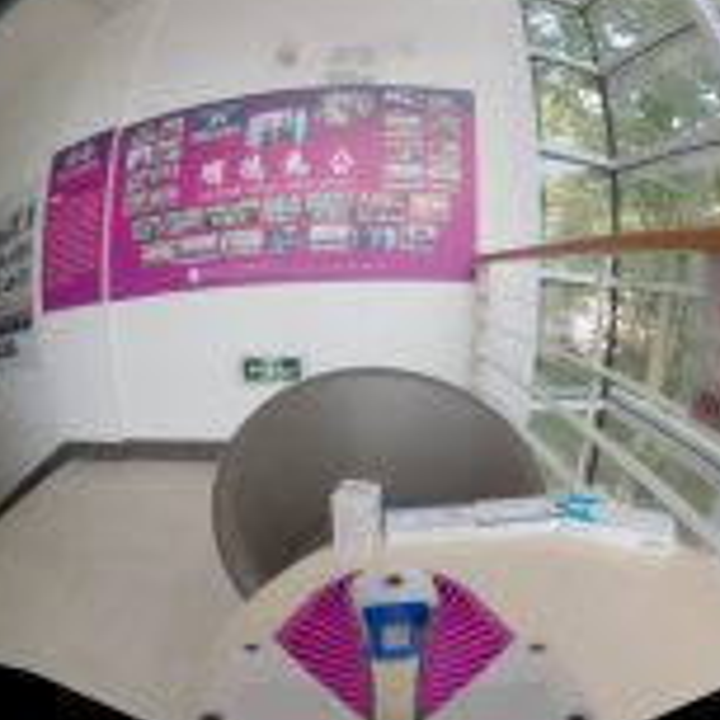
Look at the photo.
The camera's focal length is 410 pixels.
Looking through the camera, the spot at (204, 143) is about 2.1 m away.
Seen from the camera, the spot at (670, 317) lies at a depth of 1.8 m.
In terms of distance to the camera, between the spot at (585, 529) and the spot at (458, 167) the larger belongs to the spot at (458, 167).
